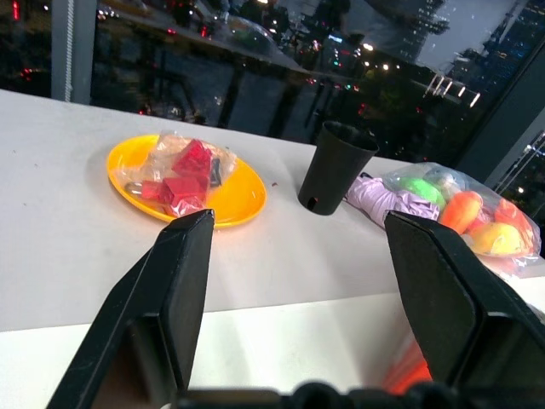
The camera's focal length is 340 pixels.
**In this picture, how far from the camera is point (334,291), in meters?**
0.35 meters.

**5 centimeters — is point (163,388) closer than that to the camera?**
No.

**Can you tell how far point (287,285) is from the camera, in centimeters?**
33 centimeters.

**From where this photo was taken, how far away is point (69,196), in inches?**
13 inches.

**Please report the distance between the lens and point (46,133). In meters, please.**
0.39 meters.

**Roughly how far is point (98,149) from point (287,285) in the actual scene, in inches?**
11 inches.

